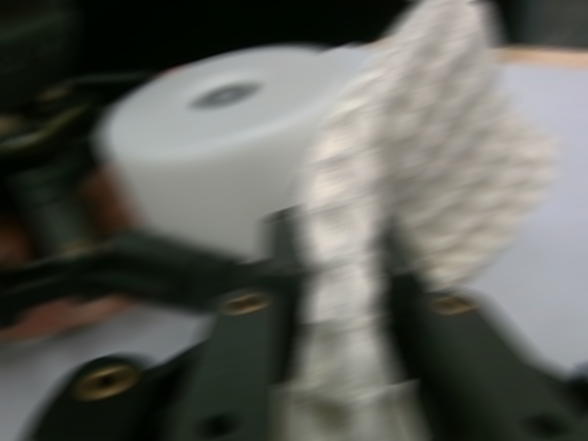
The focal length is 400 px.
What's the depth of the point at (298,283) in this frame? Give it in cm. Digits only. 7.9
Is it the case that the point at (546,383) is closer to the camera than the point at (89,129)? yes
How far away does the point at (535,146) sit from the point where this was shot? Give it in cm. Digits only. 15.5
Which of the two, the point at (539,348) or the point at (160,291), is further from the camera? point at (539,348)
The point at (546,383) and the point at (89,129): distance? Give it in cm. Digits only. 19.6
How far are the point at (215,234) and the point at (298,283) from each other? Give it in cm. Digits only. 7.6
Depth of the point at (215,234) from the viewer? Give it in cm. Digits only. 14.8
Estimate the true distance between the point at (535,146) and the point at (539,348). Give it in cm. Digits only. 8.7
